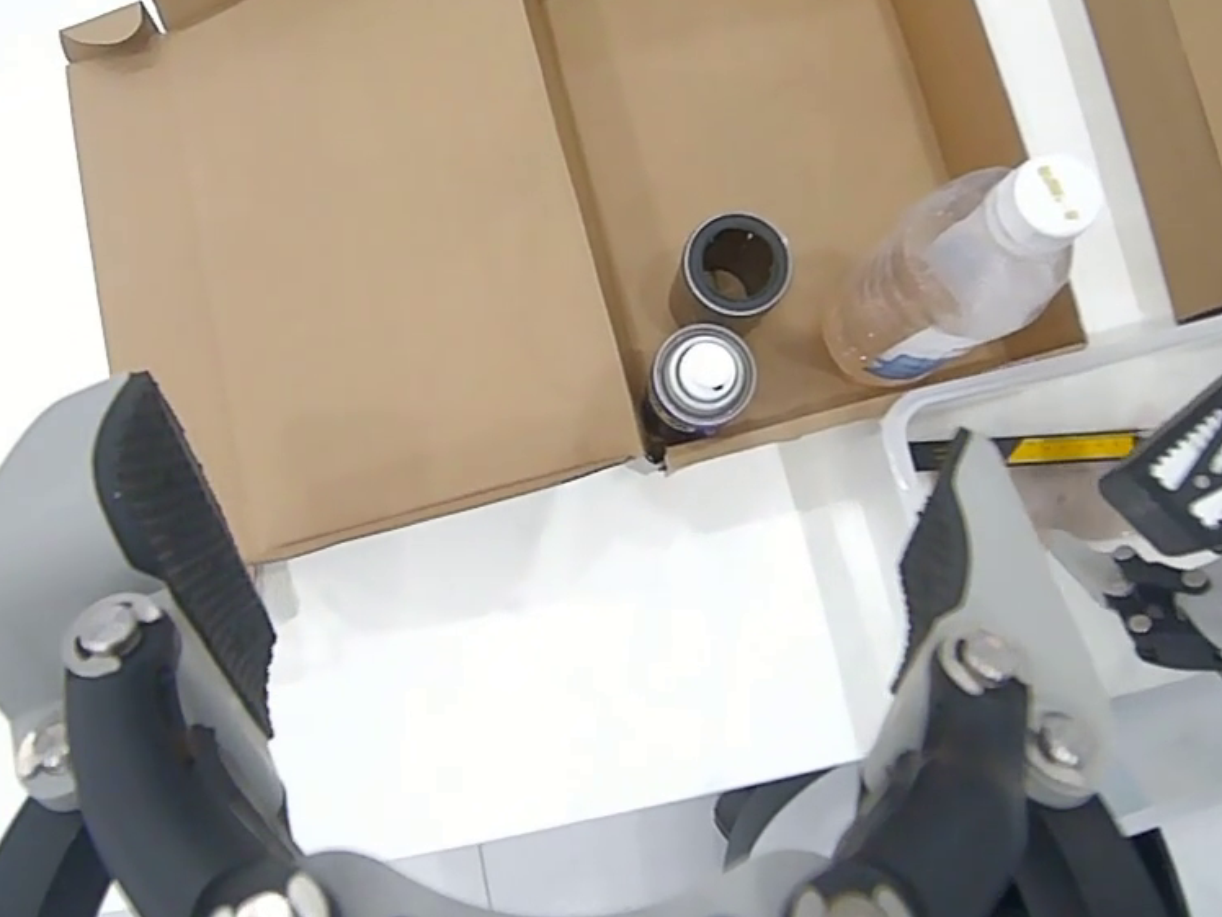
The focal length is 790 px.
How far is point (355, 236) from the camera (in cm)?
39.9
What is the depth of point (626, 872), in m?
1.09
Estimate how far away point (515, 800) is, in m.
0.41
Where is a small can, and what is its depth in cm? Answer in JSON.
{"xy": [698, 375], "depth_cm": 32.5}
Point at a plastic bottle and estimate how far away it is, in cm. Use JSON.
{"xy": [959, 273], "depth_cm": 28.7}
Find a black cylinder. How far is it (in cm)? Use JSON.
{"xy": [732, 267], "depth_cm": 39.7}
